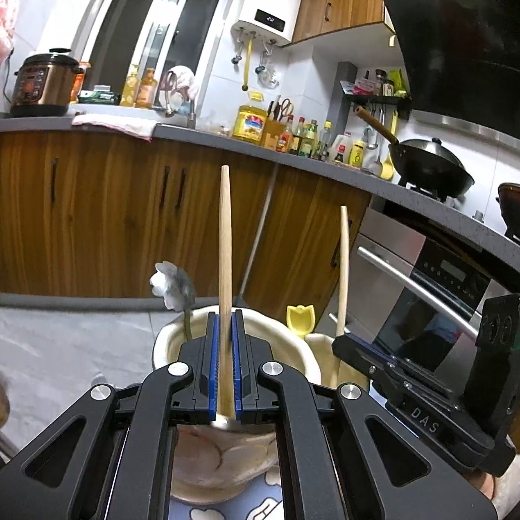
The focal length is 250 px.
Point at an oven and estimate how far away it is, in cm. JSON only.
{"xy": [431, 291], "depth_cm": 42.7}
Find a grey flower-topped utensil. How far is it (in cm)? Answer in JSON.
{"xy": [172, 285], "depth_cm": 13.0}
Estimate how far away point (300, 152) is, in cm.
121.0
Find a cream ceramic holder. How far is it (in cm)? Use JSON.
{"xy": [270, 326], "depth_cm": 14.5}
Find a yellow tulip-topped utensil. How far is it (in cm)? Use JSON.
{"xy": [301, 320], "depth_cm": 19.5}
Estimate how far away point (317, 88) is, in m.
1.169
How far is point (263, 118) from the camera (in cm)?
122.6
